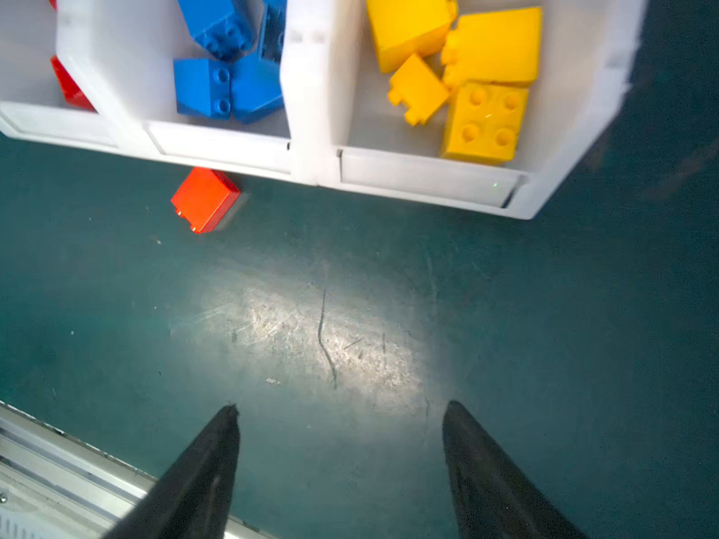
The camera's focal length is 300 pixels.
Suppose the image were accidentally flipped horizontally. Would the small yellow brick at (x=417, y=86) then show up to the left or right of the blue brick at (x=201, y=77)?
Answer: left
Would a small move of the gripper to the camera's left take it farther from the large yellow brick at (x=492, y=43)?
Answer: yes
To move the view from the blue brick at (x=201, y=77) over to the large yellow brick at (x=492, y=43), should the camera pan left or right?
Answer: right
